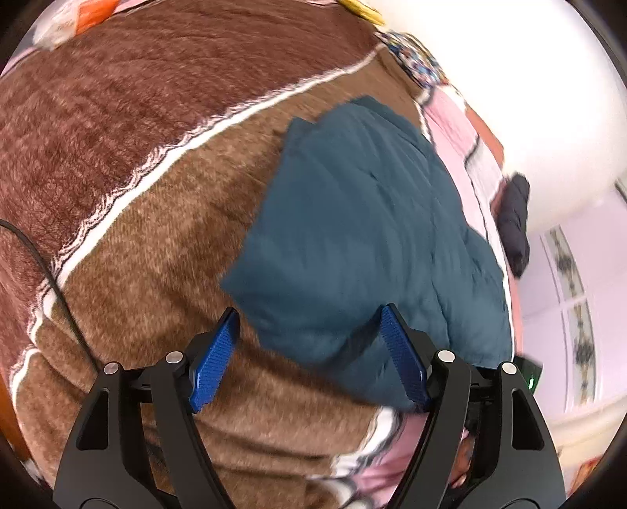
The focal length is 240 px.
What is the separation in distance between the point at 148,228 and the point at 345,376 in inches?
6.11

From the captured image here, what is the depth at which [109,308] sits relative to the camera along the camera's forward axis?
0.317ft

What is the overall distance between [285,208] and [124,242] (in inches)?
4.10

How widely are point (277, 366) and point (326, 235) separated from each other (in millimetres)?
99

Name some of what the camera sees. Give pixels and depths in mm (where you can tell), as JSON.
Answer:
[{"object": "brown fleece blanket", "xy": [156, 250], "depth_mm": 128}, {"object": "dark garment", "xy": [515, 219]}, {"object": "teal quilted puffer jacket", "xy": [365, 235]}, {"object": "black cable", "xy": [55, 285]}]

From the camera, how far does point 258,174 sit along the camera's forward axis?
0.187m

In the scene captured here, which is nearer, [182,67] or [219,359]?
[219,359]

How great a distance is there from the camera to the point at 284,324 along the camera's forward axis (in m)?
0.117

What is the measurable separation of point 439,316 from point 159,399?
0.174 meters

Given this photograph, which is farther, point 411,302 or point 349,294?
point 411,302

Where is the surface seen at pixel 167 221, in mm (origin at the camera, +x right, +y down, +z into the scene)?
(-93, -20, 137)

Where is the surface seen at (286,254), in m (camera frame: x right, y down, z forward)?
(-0.011, 0.001, 0.115)

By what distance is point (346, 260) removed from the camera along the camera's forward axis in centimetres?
12.7

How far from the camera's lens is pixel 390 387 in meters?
0.140

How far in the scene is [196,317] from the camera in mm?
132

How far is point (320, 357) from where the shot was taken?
0.410ft

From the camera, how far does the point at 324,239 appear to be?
12.7 cm

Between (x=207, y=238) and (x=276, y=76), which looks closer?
(x=207, y=238)
